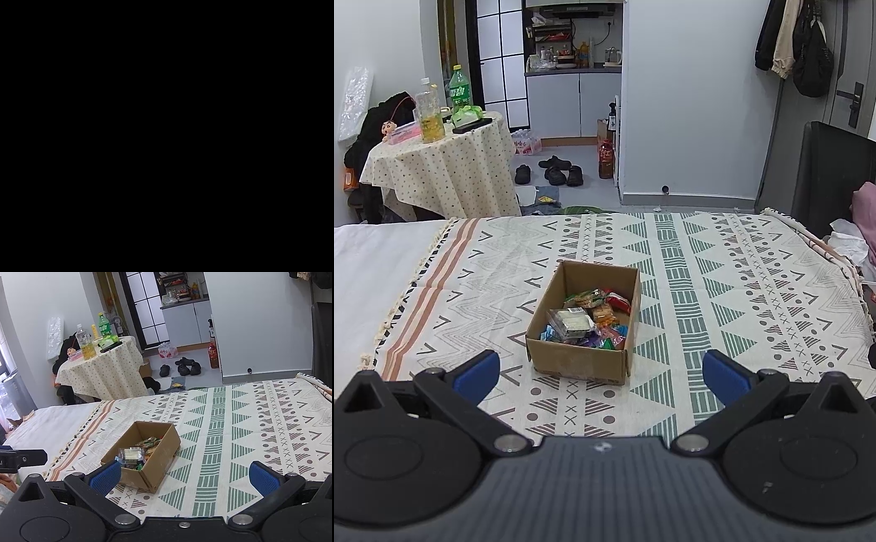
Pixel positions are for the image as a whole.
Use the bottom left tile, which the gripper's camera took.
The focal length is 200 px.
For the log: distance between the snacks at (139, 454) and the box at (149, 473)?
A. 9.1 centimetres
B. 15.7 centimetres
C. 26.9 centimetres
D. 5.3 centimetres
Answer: A
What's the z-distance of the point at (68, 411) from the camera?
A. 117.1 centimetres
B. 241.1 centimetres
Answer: A
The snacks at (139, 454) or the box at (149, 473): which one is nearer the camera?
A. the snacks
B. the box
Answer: B
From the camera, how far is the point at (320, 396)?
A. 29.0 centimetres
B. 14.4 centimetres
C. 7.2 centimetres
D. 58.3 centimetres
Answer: D
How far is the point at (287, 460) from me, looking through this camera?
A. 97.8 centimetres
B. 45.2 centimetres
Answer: B
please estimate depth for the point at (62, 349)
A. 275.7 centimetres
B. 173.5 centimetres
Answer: B
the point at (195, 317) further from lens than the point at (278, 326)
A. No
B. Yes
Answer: B
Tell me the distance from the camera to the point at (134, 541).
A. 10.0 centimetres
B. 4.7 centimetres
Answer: B
